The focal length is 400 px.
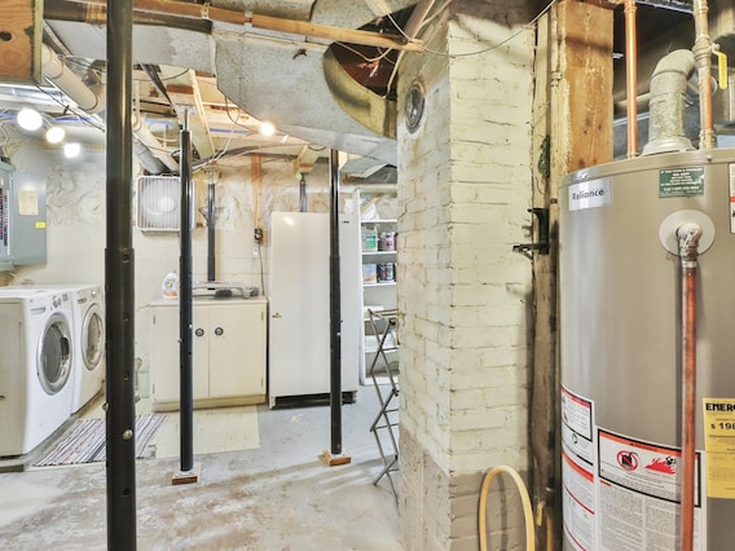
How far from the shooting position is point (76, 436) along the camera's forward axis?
9.82 feet

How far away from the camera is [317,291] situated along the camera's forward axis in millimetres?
3737

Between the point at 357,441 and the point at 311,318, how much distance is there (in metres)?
1.20

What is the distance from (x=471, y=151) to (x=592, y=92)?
44cm

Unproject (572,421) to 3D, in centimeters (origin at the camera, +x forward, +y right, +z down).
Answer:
(108, 55, 39)

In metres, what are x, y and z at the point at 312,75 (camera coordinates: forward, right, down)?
(1.62, -0.22, -0.81)

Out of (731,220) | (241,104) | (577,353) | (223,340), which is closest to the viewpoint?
(731,220)

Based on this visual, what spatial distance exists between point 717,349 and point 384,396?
337cm

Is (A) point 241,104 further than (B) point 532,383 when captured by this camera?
Yes

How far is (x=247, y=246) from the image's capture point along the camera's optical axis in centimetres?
426

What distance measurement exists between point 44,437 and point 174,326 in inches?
45.4

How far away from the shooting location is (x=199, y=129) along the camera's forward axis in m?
2.97

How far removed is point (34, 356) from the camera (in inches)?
105

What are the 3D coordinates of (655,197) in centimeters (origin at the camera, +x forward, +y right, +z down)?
(88, 63, -17)

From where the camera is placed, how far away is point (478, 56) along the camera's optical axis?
1.40 metres

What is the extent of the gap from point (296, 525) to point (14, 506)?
5.12ft

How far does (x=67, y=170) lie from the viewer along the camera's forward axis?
3924mm

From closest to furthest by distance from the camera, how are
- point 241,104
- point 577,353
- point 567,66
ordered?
point 577,353 → point 567,66 → point 241,104

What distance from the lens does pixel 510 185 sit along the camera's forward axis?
143 centimetres

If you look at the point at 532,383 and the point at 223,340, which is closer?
the point at 532,383

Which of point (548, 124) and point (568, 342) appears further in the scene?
point (548, 124)

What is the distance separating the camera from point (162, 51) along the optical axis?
1.47 meters

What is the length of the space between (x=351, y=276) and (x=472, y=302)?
2.46 meters
